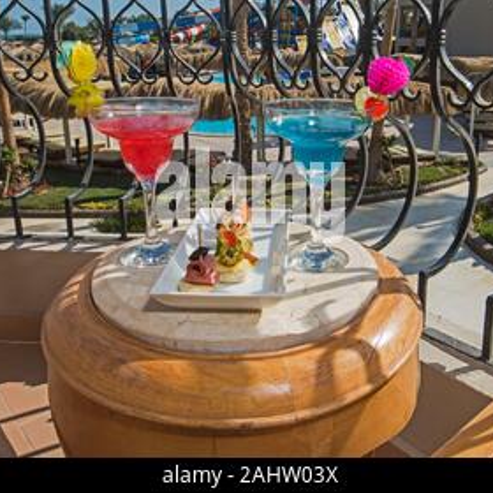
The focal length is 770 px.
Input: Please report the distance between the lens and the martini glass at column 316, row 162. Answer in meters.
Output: roughly 0.827m
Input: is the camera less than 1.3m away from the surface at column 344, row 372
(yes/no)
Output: yes
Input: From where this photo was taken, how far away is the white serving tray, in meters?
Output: roughly 0.717m
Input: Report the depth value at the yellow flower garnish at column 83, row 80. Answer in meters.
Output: roughly 0.806m
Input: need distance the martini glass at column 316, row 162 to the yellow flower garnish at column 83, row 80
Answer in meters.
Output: roughly 0.262m
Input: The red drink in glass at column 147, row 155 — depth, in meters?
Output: roughly 0.832m
